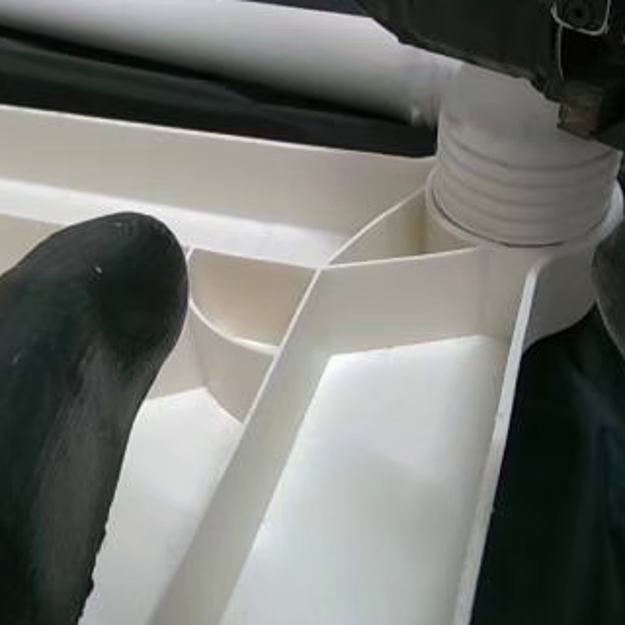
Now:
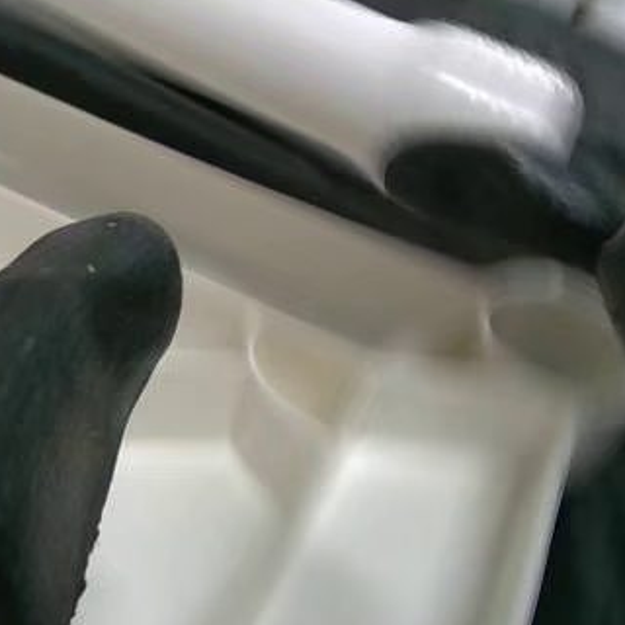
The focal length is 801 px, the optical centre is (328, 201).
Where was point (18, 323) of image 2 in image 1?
on the gripper
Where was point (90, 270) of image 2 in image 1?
on the gripper
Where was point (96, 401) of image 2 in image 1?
on the gripper
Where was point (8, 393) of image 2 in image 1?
on the gripper
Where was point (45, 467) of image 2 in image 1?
on the gripper
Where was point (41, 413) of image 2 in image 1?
on the gripper
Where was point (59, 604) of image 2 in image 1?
on the gripper
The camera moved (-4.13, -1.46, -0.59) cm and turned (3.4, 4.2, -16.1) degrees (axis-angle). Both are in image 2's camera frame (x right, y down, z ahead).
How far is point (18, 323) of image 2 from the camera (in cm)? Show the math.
In image 1: it moves with the camera, so can't triangulate
Depth by eye ≈ 6.8 cm
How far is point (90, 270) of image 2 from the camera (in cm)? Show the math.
In image 1: it moves with the camera, so can't triangulate
Depth by eye ≈ 7.8 cm
